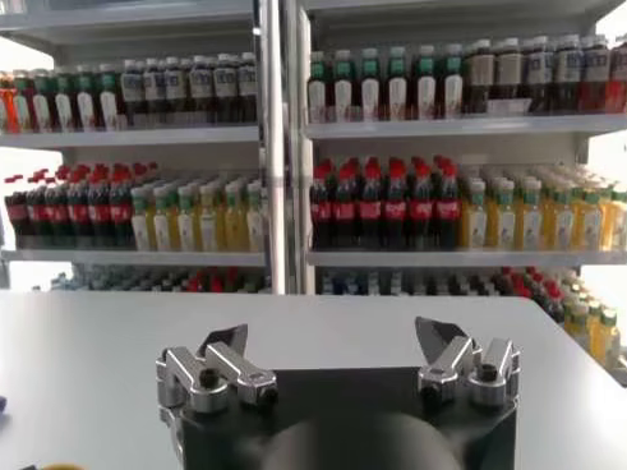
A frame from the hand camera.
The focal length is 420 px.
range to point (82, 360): 528 mm
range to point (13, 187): 1371 mm
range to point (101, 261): 1321 mm
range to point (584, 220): 1090 mm
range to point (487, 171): 1300 mm
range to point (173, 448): 373 mm
